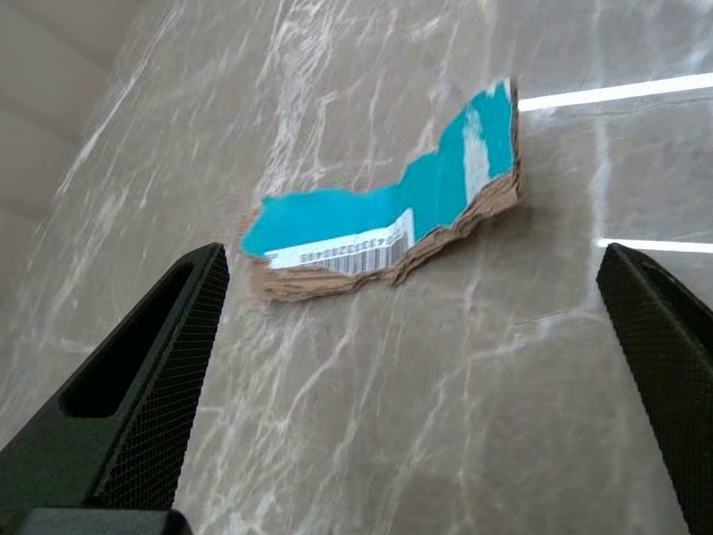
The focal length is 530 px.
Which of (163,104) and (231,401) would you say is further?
(163,104)

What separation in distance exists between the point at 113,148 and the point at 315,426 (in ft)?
1.176

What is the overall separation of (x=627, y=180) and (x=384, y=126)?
0.107m

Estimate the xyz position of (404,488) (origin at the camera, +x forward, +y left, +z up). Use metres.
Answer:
(0.152, -0.014, -0.065)

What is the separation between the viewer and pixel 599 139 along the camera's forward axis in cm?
15.6

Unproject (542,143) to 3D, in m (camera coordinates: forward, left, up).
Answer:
(0.167, -0.059, 0.039)

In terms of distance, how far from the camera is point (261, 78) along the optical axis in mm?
319

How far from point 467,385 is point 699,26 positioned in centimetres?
12.2

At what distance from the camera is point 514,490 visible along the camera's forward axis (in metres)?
0.132

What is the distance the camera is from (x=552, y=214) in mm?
156

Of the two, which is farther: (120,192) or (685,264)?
(120,192)

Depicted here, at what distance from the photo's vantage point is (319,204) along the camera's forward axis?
216mm

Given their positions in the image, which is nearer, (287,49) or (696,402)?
(696,402)

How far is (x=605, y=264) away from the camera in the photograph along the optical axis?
11.7cm

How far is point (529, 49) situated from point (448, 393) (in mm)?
124

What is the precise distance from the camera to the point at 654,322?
95 millimetres

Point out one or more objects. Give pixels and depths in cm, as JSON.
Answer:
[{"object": "teal scrap", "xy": [400, 221], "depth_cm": 18.5}]

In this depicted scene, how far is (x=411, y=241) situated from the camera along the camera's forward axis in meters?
0.176
